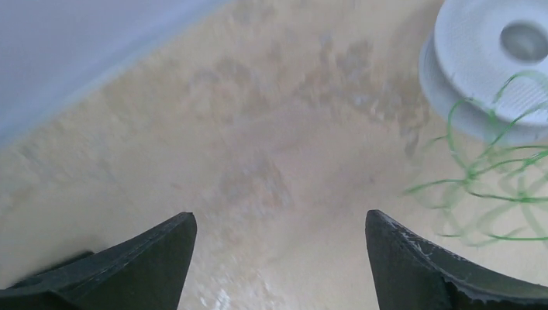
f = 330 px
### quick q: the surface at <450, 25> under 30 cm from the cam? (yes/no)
no

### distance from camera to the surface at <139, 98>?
approx. 46.2 cm

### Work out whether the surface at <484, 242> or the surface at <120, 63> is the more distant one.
the surface at <120, 63>

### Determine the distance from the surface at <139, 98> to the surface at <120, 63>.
approx. 6.9 cm

